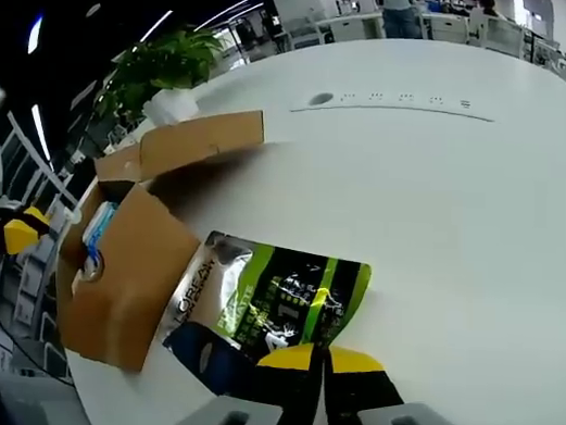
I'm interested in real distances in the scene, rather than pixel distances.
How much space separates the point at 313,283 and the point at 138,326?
0.539ft

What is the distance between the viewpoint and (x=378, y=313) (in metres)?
0.117

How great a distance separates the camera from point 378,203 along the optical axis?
166 mm

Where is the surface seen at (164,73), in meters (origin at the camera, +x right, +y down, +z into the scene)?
(-0.302, -0.344, 0.432)

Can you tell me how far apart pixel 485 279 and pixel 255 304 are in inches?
6.11

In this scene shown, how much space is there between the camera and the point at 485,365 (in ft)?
0.218

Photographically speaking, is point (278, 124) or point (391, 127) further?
point (278, 124)

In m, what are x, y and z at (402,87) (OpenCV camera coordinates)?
(0.171, -0.200, 0.280)

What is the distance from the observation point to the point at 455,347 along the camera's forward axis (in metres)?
0.083

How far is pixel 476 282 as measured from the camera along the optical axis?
99 millimetres

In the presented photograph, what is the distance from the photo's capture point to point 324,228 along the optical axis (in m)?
0.171

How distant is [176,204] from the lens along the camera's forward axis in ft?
0.957

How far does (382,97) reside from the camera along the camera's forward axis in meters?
0.273

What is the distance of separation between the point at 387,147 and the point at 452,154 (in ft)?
0.215

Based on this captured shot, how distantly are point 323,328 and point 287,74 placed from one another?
577 mm

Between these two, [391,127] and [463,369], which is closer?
[463,369]

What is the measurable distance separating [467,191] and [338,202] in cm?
10.9

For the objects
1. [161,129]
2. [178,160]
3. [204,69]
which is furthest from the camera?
[204,69]

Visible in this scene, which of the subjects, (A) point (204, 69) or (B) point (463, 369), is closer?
(B) point (463, 369)

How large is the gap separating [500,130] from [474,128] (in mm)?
38

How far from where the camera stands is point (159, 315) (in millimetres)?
179

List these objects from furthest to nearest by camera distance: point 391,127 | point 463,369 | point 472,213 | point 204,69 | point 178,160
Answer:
point 204,69, point 391,127, point 178,160, point 472,213, point 463,369

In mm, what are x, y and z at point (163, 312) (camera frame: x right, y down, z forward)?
(-118, 90, 183)
